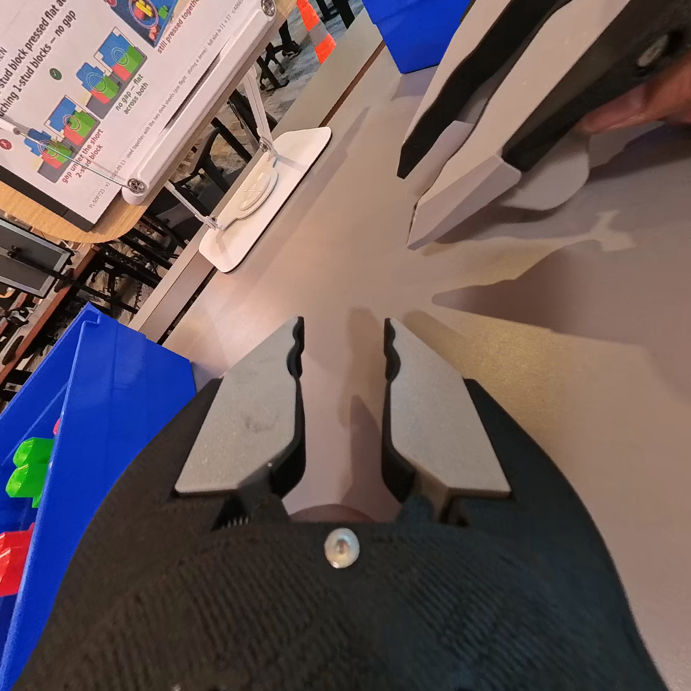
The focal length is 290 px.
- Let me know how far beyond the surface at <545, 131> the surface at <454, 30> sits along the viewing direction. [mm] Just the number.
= 158
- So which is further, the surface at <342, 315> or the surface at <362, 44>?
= surface at <362, 44>
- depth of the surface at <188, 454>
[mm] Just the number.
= 70
